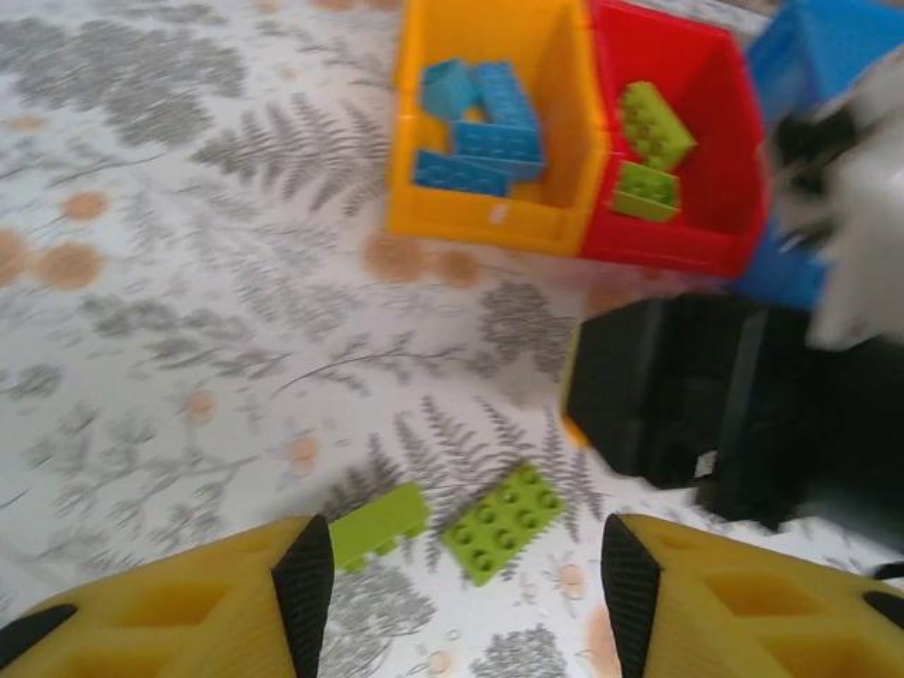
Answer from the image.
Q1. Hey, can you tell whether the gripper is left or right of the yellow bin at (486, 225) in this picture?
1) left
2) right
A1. 1) left

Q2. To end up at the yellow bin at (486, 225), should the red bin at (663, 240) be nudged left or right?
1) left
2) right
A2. 1) left

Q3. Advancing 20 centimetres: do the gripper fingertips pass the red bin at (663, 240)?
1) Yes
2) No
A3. 2) No

